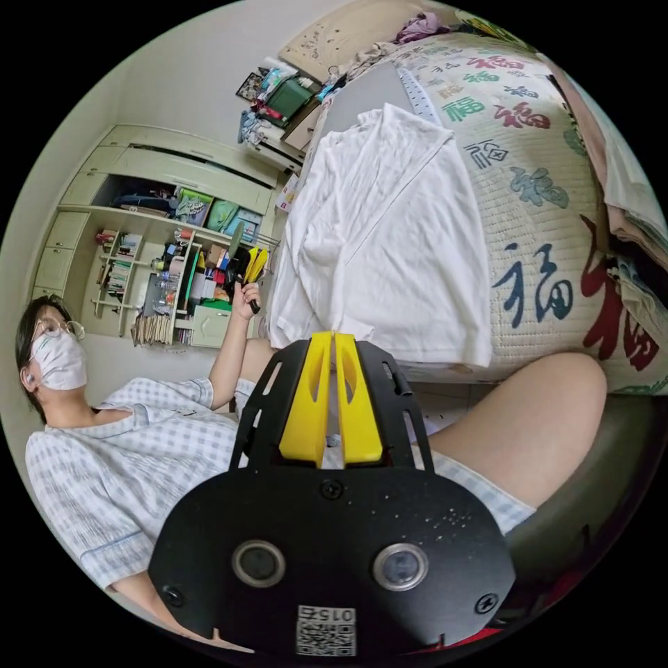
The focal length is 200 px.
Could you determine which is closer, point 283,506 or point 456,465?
point 283,506

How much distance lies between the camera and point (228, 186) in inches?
76.35

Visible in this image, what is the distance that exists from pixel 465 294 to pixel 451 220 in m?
0.127

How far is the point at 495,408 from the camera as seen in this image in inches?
7.80

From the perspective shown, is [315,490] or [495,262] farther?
[495,262]

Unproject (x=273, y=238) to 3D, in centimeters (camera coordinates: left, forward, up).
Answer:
(87.9, 242.4, 143.1)

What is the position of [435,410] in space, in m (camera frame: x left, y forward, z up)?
(-0.440, 0.777, -0.301)

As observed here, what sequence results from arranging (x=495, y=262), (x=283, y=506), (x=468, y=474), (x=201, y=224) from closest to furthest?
1. (x=283, y=506)
2. (x=468, y=474)
3. (x=495, y=262)
4. (x=201, y=224)

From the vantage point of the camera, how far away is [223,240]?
208.1 centimetres

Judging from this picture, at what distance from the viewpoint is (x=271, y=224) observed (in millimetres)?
2466

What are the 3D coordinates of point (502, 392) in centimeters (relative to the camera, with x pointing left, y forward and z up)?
(-22.9, 20.9, -6.9)

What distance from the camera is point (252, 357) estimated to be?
0.656 metres

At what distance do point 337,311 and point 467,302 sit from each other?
0.221m

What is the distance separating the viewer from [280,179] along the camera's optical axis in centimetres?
238.9

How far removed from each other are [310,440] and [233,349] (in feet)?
1.964

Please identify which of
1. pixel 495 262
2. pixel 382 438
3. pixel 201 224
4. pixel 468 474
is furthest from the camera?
pixel 201 224

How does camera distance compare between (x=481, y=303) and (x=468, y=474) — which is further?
(x=481, y=303)

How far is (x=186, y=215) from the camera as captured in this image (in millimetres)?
1722

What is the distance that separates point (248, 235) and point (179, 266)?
3.358 feet

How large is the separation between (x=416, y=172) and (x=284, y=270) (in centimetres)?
43.9

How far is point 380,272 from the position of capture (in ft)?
1.037

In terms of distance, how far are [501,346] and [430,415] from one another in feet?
2.244

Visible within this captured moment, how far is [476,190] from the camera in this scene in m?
0.223
